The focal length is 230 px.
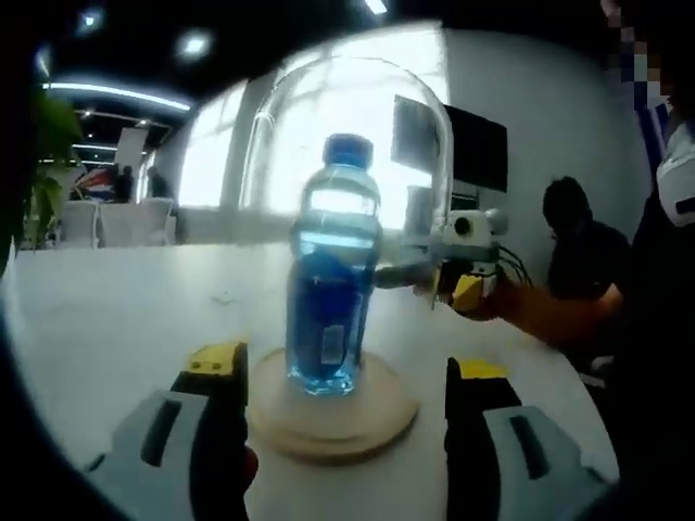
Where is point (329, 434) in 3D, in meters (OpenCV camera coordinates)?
(-0.018, 0.137, 0.132)

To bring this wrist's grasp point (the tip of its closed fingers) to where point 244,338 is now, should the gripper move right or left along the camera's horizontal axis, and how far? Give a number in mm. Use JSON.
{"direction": "left", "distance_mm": 146}

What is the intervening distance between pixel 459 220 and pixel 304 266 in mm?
204

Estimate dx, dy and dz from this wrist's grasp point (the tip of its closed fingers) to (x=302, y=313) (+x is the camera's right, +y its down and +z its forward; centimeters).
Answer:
(-3.4, -0.7, 3.3)

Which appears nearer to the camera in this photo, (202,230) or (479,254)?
(479,254)

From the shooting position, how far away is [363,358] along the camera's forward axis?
25.4 centimetres

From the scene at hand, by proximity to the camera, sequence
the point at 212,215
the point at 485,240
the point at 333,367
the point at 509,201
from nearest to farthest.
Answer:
the point at 333,367 < the point at 485,240 < the point at 509,201 < the point at 212,215

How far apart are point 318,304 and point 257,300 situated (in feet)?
1.054

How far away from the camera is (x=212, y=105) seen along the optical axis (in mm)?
2550

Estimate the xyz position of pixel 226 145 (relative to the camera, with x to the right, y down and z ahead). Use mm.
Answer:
(-1597, -1343, 2349)

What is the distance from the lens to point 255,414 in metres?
0.136

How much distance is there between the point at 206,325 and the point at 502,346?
0.481 metres

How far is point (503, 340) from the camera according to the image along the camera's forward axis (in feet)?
1.099

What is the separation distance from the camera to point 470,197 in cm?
102.2

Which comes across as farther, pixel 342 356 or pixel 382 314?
pixel 382 314

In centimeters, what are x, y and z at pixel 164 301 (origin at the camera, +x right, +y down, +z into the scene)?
(-34.7, 8.9, 30.9)

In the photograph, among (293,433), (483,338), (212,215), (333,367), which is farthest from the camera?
(212,215)

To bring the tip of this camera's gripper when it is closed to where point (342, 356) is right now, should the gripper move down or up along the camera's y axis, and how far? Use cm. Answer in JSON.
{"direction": "down", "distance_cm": 3.3}

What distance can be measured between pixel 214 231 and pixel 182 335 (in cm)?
278.3

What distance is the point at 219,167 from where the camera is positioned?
2422mm

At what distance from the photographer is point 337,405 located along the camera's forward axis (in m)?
0.168

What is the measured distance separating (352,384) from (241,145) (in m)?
2.739

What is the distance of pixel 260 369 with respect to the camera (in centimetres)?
19.7

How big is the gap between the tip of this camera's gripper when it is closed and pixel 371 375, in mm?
129

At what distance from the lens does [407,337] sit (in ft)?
1.148

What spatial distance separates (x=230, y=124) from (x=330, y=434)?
3.223 m

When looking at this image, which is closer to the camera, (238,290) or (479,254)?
(479,254)
